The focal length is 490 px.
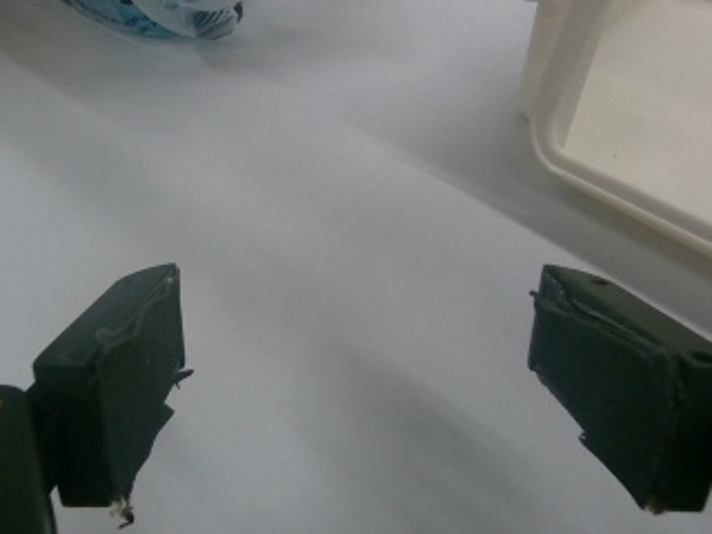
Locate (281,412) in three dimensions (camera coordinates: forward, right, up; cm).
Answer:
(13.1, -2.1, -4.0)

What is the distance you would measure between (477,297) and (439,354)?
2.5 cm

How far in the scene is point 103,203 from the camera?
0.577 feet

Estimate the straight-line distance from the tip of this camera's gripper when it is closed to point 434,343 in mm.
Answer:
44

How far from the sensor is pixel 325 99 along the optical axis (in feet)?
0.711

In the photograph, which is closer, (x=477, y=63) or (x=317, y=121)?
(x=317, y=121)

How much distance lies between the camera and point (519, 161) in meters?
0.194

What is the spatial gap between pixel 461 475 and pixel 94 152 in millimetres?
182

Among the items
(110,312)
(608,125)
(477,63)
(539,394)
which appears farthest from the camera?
(477,63)

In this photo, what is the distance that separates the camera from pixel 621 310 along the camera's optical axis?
80mm

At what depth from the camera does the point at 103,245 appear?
0.164 metres

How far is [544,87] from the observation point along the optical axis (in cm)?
15.3

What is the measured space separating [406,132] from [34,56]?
0.197m

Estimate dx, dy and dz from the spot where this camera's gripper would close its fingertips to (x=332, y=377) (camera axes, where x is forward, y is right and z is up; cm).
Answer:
(2.5, -0.6, -2.5)

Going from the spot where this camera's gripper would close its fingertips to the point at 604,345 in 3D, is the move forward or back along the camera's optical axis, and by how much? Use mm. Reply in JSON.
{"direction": "back", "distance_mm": 34}

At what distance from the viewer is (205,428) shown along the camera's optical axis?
12.8 cm

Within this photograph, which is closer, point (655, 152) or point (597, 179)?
point (597, 179)

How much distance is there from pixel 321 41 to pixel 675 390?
22.9 centimetres

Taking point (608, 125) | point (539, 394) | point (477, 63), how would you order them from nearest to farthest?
point (539, 394) → point (608, 125) → point (477, 63)

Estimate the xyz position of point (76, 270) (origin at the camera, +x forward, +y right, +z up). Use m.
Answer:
(0.157, -0.095, -0.001)

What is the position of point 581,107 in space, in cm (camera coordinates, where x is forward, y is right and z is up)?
(21.2, 9.5, 6.7)

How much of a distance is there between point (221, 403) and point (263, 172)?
0.093 meters

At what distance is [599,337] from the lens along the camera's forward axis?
0.079 meters

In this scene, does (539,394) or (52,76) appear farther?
(52,76)

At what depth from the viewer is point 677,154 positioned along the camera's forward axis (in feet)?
0.642

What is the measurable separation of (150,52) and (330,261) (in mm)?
163

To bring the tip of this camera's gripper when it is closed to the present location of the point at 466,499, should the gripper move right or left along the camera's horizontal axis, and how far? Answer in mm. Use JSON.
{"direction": "right", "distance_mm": 27}
